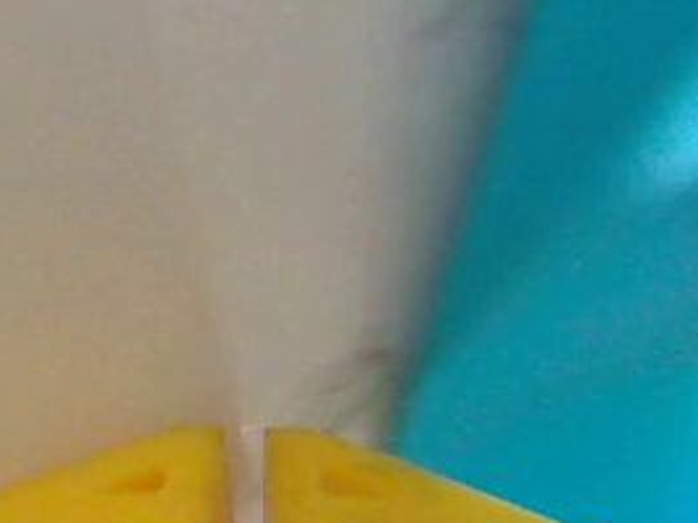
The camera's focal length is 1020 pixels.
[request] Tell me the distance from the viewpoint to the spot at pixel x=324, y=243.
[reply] It's 9.3 centimetres away.
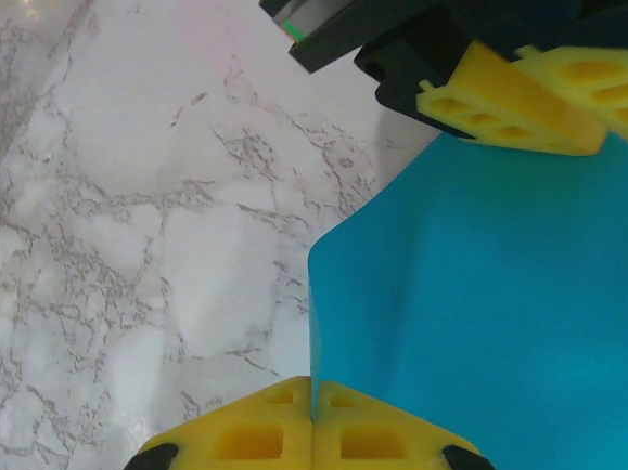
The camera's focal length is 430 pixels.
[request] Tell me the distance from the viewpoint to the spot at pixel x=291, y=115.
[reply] It's 16.9 centimetres away.
